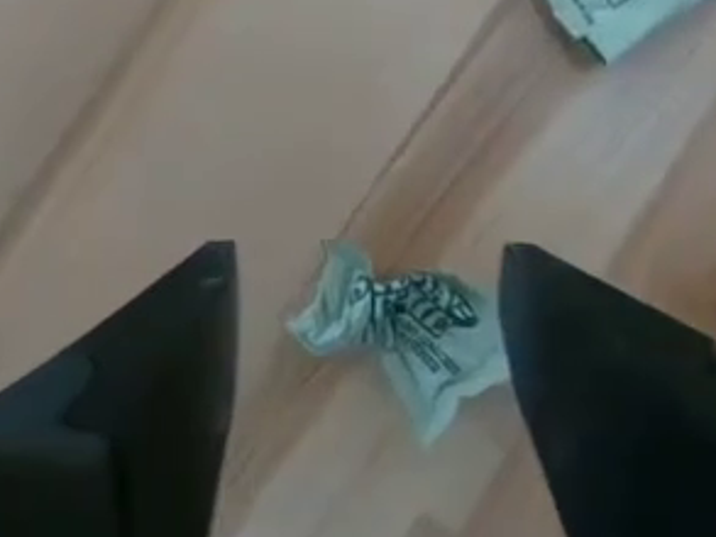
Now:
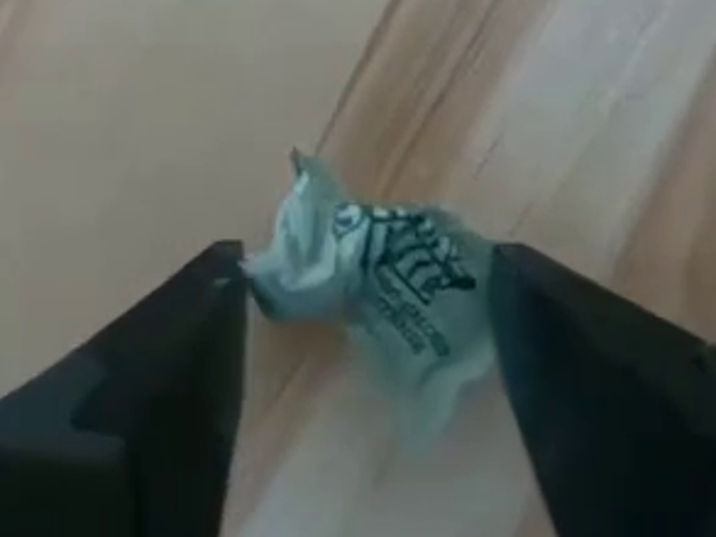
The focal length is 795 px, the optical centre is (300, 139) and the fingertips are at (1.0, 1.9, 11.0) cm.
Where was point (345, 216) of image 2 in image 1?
[358, 287]
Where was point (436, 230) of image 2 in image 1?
[437, 288]
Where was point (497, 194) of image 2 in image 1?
[487, 261]
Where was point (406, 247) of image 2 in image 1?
[416, 300]
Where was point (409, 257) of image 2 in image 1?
[420, 306]
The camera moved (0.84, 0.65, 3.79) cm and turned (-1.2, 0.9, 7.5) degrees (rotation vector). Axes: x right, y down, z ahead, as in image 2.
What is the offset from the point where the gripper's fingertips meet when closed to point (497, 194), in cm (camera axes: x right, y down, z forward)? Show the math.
Match in image 1: (487, 261)
Lens distortion: small, but the shift is too small to rely on once the turn is undone
Estimated depth: about 11.3 cm
Right of the camera = (x - centre x) * depth / focal length = (497 - 300) * 11.3 / 795 = 2.8 cm
Down from the camera = (y - centre y) * depth / focal length = (194 - 139) * 11.3 / 795 = 0.8 cm
Offset = (right, down, depth) - fingertips = (2.8, 0.8, 11.3) - (1.0, 1.9, 11.0) = (1.8, -1.1, 0.3) cm
Between the fingers? maybe
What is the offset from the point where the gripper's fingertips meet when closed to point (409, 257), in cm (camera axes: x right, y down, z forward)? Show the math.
Match in image 1: (420, 306)
Lens distortion: small
With the camera's turn undone = (420, 306) rotated by (1.2, -0.9, -7.5) degrees = (426, 272)
Disparity in x = 426 - 409 = 17 px
Pixels from centre = 426 - 300 = 126 px
Depth = (focal length * move right - pixels from centre * move ahead) / disparity = (795 * 0.84 - 126 * 3.79) / 17 = (667.8 - 477.54) / 17 = 190.26 / 17 = 11.2 cm
Right of the camera = (x - centre x) * depth / focal length = (409 - 300) * 11.2 / 795 = 1.5 cm
Down from the camera = (y - centre y) * depth / focal length = (257 - 139) * 11.2 / 795 = 1.7 cm
Offset = (right, down, depth) - fingertips = (1.5, 1.7, 11.2) - (1.0, 1.9, 11.0) = (0.5, -0.2, 0.2) cm
Between the fingers? yes
